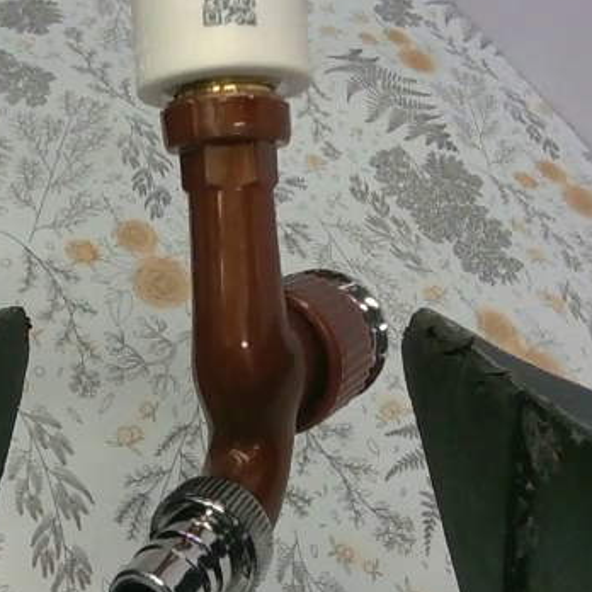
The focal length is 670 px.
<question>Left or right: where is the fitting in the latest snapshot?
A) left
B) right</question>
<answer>A)</answer>
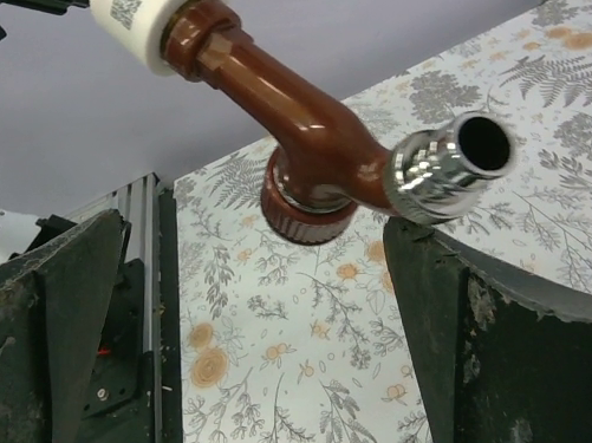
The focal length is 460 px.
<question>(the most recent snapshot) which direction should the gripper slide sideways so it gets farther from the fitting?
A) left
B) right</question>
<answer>A)</answer>
